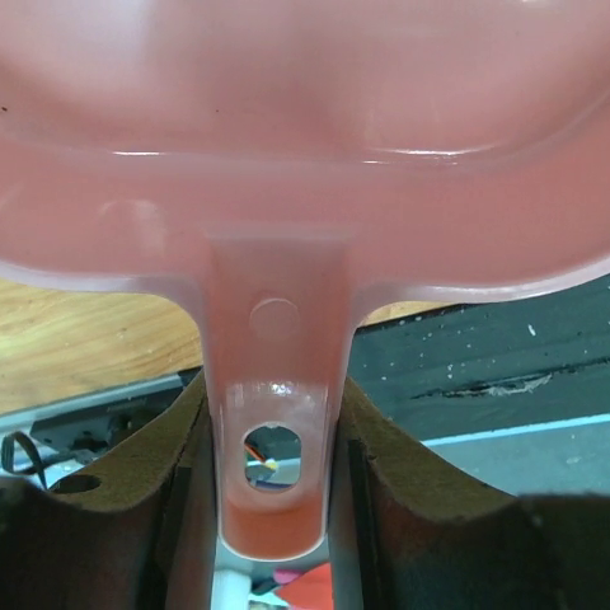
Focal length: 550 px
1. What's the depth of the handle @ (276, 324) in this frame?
4 in
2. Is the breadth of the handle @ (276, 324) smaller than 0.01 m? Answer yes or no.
no
